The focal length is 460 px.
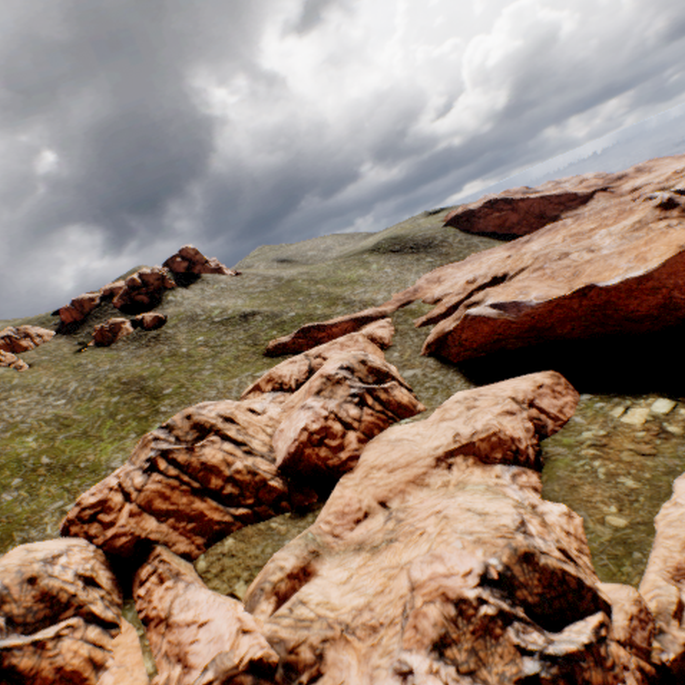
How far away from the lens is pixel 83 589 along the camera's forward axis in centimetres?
2804

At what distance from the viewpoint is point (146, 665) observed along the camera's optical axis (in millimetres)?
25914

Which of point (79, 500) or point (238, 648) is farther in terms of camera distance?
point (79, 500)

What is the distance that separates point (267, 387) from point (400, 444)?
64.7 feet

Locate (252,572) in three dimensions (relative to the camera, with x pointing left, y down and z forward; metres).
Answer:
(6.11, 15.62, 30.36)

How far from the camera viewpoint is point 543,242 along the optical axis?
7028 centimetres

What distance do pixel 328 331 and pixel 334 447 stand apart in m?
25.9

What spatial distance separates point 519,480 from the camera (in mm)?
32160

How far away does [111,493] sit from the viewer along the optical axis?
3462 centimetres

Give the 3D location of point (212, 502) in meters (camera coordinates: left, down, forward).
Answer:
(10.05, 12.38, 34.60)

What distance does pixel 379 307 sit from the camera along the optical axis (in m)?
67.6

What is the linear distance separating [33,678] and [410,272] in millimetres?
68739

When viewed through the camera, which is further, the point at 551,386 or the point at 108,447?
the point at 108,447

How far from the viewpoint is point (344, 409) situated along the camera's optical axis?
39.9m

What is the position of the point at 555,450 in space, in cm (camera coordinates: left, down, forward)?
(-1604, 826, 3526)

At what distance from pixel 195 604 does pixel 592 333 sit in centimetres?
4348

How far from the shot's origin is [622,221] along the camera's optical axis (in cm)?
6384

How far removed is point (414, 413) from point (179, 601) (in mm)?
24623

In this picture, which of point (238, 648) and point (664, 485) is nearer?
point (238, 648)

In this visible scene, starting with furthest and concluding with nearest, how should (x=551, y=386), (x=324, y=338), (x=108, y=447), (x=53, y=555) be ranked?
(x=324, y=338) > (x=108, y=447) > (x=551, y=386) > (x=53, y=555)

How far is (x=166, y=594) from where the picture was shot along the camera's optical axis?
94.3 ft

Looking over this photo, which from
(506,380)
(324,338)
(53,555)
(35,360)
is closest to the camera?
(53,555)

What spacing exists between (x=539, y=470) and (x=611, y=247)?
105 feet
